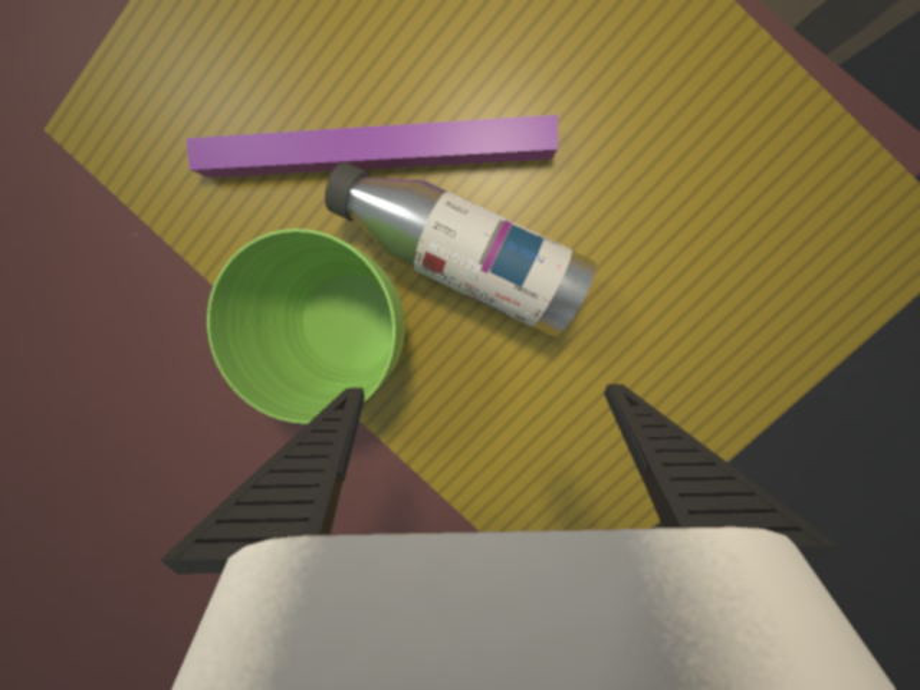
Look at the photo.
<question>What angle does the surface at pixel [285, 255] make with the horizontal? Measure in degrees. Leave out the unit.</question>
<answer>81</answer>
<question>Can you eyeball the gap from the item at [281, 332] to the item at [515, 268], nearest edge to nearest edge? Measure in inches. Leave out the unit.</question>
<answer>0.4</answer>
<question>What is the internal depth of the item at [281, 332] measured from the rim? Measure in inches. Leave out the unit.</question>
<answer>2.7</answer>
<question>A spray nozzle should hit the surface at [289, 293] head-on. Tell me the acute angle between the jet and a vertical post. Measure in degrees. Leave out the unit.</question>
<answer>69</answer>
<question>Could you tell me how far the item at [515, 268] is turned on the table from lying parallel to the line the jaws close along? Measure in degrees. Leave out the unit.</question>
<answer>26</answer>
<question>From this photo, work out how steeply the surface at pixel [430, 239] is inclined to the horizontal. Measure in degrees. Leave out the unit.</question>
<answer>15</answer>
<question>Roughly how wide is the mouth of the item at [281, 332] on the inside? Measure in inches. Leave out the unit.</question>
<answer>3.7</answer>
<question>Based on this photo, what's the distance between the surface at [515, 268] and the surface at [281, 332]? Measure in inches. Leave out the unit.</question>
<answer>6.1</answer>
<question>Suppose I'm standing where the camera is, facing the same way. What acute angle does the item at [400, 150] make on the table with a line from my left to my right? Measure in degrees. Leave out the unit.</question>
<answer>1</answer>
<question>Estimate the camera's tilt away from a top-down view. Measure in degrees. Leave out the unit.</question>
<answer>8</answer>
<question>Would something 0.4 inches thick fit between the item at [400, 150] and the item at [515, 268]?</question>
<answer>No</answer>
